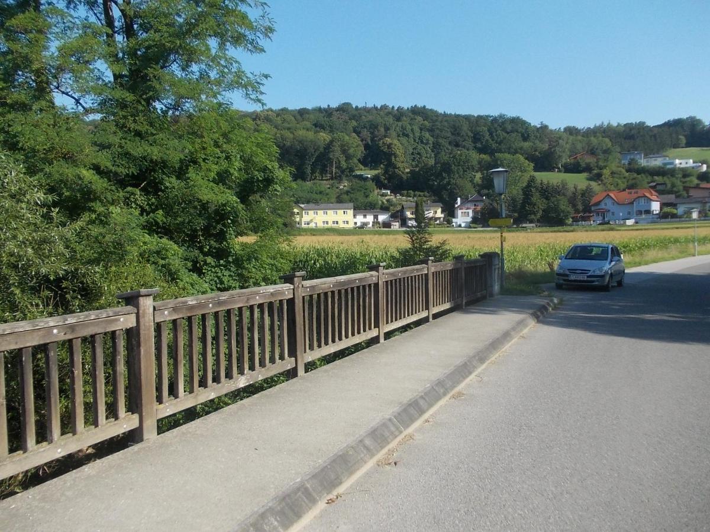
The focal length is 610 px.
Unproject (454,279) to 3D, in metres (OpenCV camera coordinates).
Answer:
(2.10, 0.29, 12.98)

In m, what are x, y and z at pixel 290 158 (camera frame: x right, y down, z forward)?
(-6.11, -10.12, 57.75)

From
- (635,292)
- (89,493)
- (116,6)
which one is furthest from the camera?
(635,292)

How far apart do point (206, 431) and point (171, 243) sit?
7.84 metres

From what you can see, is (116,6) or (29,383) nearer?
(29,383)

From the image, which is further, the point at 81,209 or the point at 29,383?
the point at 81,209

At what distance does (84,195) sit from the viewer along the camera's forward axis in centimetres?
1143

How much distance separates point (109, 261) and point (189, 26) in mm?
6114

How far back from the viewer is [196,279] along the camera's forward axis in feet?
43.2

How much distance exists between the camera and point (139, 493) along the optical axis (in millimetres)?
3855

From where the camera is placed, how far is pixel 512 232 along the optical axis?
74.3m

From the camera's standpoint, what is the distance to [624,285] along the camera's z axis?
75.0 ft

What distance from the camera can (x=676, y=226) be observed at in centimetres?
7594

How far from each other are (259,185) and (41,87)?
537cm

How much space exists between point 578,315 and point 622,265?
9.42m

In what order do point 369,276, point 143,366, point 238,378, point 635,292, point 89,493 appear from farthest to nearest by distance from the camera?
point 635,292, point 369,276, point 238,378, point 143,366, point 89,493

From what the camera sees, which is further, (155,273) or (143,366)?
(155,273)

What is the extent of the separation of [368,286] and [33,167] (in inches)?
252

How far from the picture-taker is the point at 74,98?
12.1 metres

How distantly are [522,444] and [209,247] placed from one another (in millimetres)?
10785

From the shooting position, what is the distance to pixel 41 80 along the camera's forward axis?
38.3ft

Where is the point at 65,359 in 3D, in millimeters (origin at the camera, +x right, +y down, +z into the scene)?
(-2899, 935, 6145)

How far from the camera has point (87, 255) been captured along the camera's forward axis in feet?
26.7
